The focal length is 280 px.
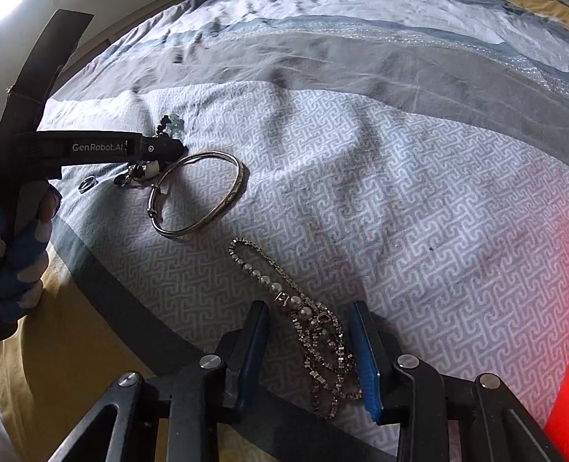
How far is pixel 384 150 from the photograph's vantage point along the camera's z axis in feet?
0.47

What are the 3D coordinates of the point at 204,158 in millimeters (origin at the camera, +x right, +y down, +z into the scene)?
(-55, -49, 180)

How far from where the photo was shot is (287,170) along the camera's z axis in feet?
0.50

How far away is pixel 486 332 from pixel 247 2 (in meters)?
0.78

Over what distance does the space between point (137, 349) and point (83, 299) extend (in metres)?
0.06

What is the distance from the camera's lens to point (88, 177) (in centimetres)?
21.3

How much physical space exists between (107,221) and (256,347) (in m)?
0.15

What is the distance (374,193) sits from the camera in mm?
131

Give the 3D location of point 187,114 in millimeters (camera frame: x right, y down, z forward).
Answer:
(-85, -100, 215)

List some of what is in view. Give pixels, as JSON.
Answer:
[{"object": "thin silver bangle", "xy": [198, 192]}, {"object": "small ring", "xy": [88, 183]}]

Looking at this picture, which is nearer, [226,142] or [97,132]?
[97,132]

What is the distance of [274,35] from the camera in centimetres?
29.9

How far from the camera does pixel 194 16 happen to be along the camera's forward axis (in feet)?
1.95

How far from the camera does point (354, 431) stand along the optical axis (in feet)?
0.27

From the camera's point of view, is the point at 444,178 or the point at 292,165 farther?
the point at 292,165

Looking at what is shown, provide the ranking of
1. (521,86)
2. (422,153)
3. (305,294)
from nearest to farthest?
1. (305,294)
2. (422,153)
3. (521,86)

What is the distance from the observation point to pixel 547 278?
0.08 m

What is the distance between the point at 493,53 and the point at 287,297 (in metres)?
0.34
